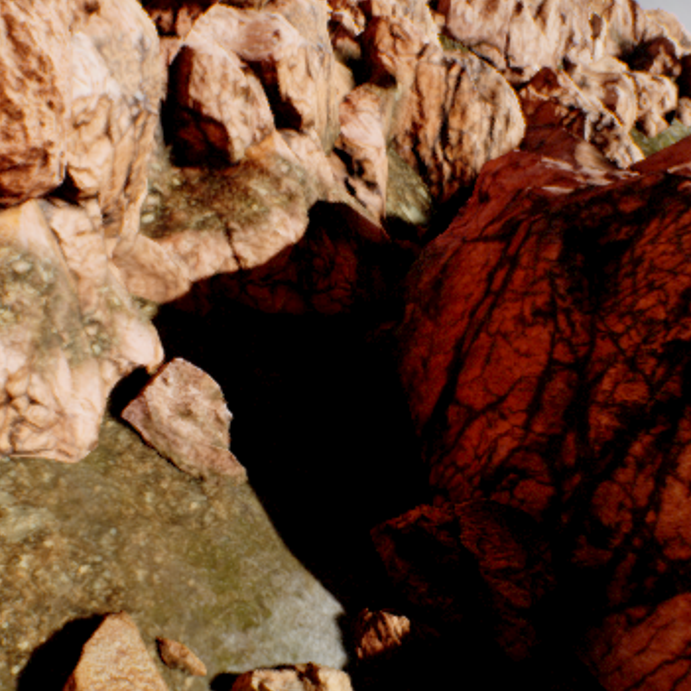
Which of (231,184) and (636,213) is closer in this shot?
(636,213)

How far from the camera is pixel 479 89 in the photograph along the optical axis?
41526 mm

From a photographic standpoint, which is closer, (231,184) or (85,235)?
(85,235)

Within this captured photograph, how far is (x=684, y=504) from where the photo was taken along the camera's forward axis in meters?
14.7

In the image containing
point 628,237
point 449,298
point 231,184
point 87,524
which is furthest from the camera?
point 231,184

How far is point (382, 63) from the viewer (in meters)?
39.4

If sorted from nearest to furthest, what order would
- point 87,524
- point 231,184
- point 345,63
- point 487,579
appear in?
point 87,524 → point 487,579 → point 231,184 → point 345,63

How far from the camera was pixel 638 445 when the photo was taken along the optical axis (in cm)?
1540

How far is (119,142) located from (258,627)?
37.7 ft

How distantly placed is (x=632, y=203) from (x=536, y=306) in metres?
4.24

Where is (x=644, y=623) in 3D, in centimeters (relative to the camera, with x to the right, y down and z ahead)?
(743, 690, 1480)

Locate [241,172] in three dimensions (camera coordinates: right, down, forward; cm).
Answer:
(-390, -644, 2472)

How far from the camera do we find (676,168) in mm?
18740

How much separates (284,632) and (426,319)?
43.7 feet

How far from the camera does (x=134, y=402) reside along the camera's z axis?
627 inches

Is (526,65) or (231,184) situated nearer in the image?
(231,184)

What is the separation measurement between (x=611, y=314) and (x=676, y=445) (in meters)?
3.85

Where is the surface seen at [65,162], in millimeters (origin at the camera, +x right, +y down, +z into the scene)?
(-5930, -3826, 14059)

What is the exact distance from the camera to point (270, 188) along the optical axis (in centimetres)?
2492

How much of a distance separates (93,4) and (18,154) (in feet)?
16.2

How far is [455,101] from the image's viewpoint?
131ft

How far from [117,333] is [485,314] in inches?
430

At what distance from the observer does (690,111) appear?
68441 millimetres
